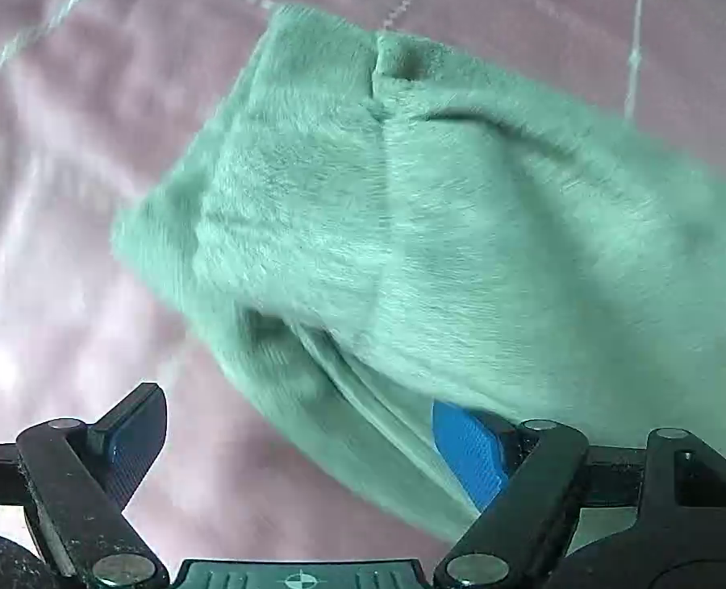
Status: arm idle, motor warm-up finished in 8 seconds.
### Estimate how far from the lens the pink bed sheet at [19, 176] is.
The pink bed sheet at [19, 176] is at a depth of 22 centimetres.

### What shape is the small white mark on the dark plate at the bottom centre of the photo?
A circle with a cross

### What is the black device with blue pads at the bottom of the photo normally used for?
It is normally used for gripping and picking up objects.

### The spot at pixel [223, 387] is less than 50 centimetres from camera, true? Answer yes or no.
yes

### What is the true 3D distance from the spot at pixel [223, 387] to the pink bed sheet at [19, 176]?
The real-world distance between the spot at pixel [223, 387] and the pink bed sheet at [19, 176] is approximately 12 centimetres.

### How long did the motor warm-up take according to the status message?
The motor warm-up took 8 seconds.

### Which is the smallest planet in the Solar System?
Mercury

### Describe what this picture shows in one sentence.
A soft green piece of fabric lies on a pink sheet with stitched lines, with the black jaws of a gripper in the foreground.

